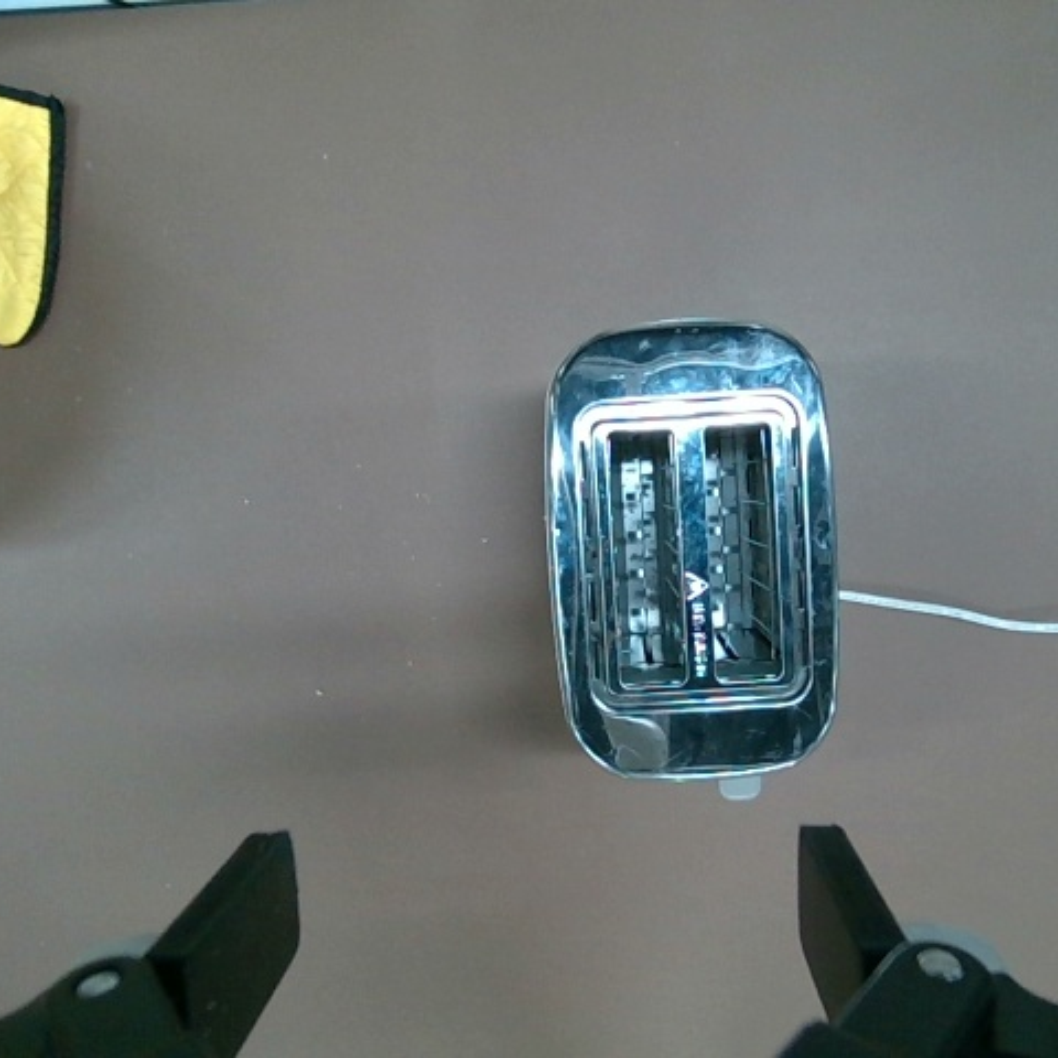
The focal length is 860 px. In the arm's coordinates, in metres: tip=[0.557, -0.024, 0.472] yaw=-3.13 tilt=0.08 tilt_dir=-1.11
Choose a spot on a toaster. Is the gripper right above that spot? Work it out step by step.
Toaster: pixel (695, 578)
Going straight down, the gripper lands at: (599, 618)
Offset right in the picture ≈ 0.052 m
Offset up in the picture ≈ 0.021 m
Picture right, in the arm's axes = (cos(yaw), sin(yaw)) = (cos(-3.13), sin(-3.13)) = (-1.000, -0.012)
Picture up, in the arm's axes = (-sin(yaw), cos(yaw)) = (0.012, -1.000)
Move = offset right · picture right + offset up · picture up = 0.052 · (-1.000, -0.012) + 0.021 · (0.012, -1.000) = (-0.052, -0.022) m
New position = tip + move = (0.557, -0.024) + (-0.052, -0.022) = (0.505, -0.046) m
Length of the move = √((-0.052)² + (-0.022)²) = 0.056 m
Lined up (within 0.02 m)? 0.056 ≥ 0.02, so no
